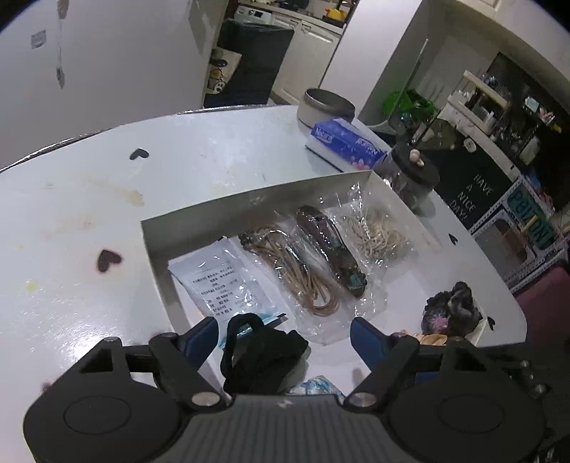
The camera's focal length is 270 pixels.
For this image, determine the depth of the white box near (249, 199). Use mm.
266
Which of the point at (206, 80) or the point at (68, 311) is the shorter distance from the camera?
point at (68, 311)
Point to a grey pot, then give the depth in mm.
(326, 108), 435 mm
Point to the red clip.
Not in view.
